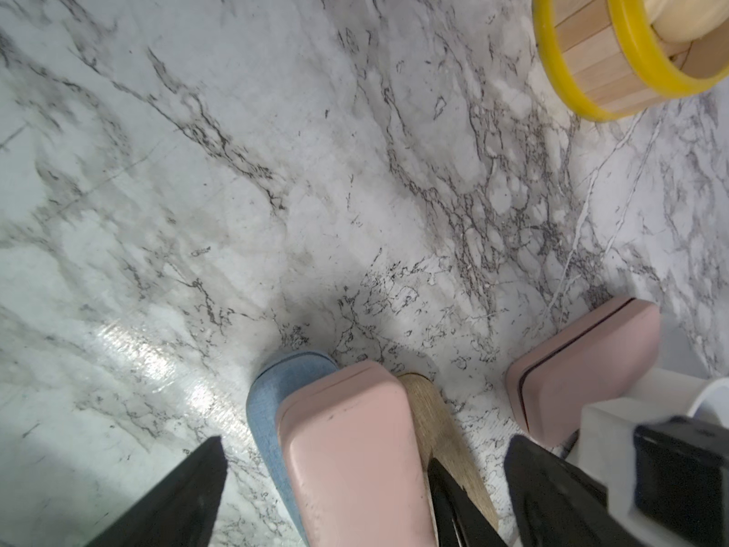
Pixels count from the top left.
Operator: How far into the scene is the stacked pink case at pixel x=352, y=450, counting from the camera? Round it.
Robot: Approximately 15cm
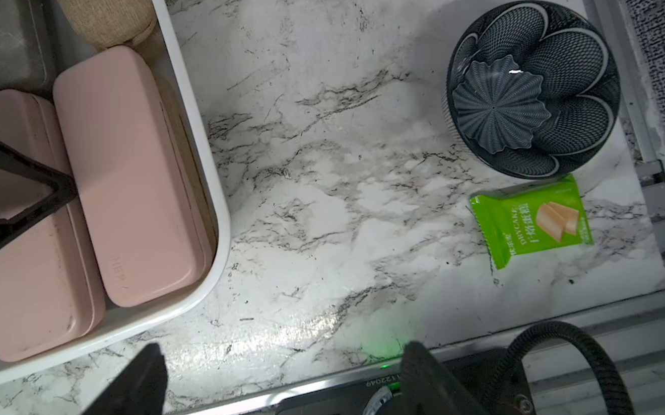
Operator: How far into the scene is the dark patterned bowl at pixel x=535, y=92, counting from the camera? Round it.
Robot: Approximately 29cm
